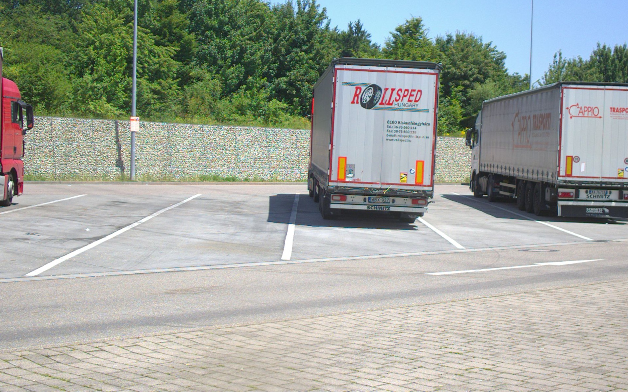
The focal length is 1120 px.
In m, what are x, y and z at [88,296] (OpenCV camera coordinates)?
(-2.60, 1.21, 13.05)

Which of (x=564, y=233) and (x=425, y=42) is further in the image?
(x=425, y=42)

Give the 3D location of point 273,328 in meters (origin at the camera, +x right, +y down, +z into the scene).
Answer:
(-0.32, 1.15, 9.54)

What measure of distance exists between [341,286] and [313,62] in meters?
46.8

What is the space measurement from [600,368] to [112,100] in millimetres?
43775

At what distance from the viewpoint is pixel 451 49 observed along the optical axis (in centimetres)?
7372

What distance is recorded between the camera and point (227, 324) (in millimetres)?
10723

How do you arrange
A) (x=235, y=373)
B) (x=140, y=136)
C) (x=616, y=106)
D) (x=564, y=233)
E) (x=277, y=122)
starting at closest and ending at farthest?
(x=235, y=373)
(x=564, y=233)
(x=616, y=106)
(x=140, y=136)
(x=277, y=122)

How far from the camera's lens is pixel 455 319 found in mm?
10482

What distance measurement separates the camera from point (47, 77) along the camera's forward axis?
1905 inches

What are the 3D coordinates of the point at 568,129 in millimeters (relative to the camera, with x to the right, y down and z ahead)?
(7289, -1778, 31851)

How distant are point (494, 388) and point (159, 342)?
269 cm

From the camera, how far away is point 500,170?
43.0 metres

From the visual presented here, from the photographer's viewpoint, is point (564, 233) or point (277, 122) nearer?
point (564, 233)

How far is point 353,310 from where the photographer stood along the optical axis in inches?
466

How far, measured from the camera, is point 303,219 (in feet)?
94.8

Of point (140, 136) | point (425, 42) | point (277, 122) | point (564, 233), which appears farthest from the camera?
point (425, 42)

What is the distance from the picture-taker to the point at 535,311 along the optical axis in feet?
36.7

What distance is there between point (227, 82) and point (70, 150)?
1181cm

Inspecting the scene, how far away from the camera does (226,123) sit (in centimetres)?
5443

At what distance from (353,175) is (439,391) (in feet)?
63.9

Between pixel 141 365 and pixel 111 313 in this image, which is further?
pixel 111 313

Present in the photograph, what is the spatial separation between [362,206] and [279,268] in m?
9.59
